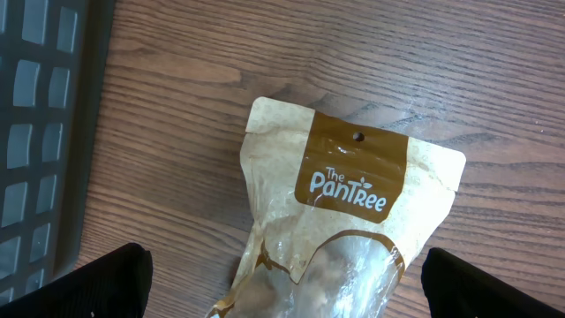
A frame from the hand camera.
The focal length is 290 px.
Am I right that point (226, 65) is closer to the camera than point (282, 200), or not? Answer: No
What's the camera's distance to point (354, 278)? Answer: 8.0 in
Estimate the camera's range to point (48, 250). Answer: 8.2 in
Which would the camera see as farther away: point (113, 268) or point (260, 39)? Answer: Point (260, 39)
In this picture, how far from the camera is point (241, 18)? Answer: 8.4 in
